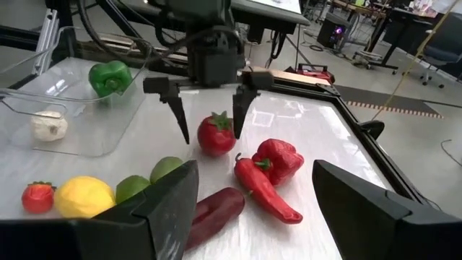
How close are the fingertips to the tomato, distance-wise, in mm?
Close to 257 millimetres.
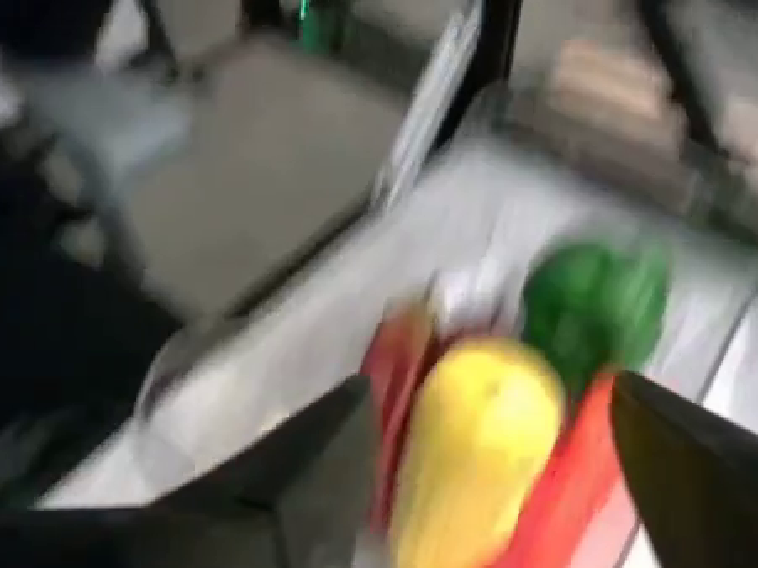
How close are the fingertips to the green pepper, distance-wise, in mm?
Close to 161 millimetres.
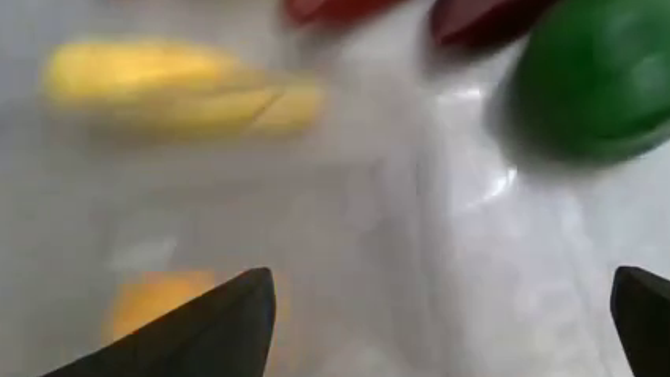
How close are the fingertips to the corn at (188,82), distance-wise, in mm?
Close to 180 millimetres.
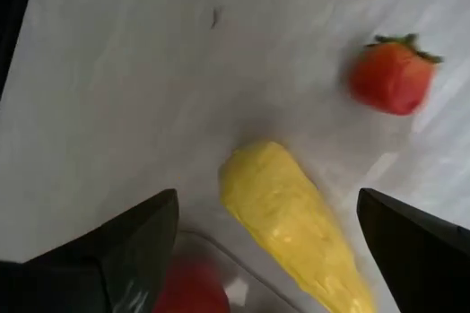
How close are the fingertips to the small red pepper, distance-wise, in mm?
Close to 68 millimetres.
